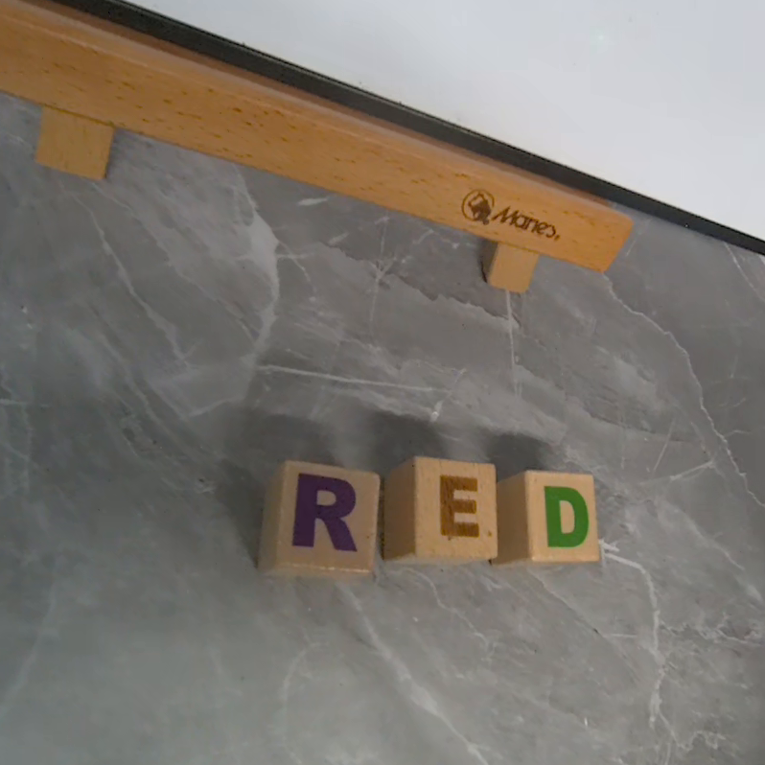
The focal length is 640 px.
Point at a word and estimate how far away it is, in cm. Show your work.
Pixel: (438, 517)
Opposite edges: (263, 520), (594, 510)
Size in pixels = √((594 − 263)² + (520 − 510)²) = 331 px
True size ≈ 11.1 cm
Distance = focal length × true size / size in pixels = 640 × 11.1 / 331 = 21.5 cm
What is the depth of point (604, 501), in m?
0.270
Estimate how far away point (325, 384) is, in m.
0.226
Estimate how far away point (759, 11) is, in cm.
19.6
